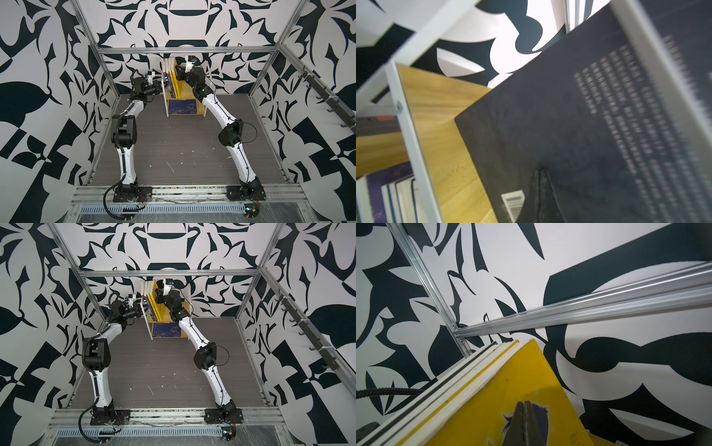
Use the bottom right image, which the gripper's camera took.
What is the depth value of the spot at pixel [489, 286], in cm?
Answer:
Close to 31.6 cm.
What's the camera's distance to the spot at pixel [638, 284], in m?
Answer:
Roughly 0.148 m from the viewpoint.
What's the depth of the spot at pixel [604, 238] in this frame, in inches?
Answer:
It's about 6.3 in away.
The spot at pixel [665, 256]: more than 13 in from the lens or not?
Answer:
No
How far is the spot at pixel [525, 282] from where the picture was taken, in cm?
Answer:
I'd say 25.3 cm.
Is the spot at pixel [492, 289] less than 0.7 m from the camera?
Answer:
Yes
